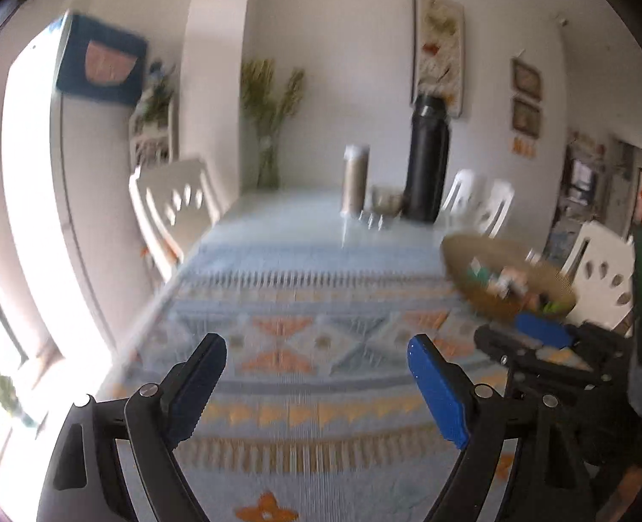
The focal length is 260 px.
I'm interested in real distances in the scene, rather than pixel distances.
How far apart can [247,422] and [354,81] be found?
113.4 centimetres

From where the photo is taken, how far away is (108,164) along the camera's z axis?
723mm

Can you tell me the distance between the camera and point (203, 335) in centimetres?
27.9

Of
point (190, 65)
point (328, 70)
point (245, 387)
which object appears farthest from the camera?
point (328, 70)

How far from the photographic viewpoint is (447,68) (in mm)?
843

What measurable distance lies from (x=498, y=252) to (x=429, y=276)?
169mm

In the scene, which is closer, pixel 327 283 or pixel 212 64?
pixel 327 283

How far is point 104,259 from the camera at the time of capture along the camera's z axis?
30.17 inches

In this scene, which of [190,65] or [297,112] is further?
[297,112]

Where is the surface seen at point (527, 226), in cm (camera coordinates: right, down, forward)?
(130.0, -21.9, 125.8)

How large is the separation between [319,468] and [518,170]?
160.4 cm

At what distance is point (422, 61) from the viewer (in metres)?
0.834

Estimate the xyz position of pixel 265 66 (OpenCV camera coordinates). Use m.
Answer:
(-0.190, -0.680, 0.717)

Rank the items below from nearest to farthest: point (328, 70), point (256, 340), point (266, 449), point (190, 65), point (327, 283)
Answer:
point (266, 449)
point (256, 340)
point (327, 283)
point (190, 65)
point (328, 70)

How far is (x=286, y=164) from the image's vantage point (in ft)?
3.350

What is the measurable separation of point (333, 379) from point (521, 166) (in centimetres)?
154.7

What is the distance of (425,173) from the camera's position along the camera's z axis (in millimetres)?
652

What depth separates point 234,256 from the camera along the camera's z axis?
46.7 cm

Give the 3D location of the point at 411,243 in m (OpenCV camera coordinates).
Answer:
(0.207, -0.040, 0.574)

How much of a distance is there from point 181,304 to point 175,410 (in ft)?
0.998

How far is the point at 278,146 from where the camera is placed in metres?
0.981

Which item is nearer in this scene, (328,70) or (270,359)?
(270,359)

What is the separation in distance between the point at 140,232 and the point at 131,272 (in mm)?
186
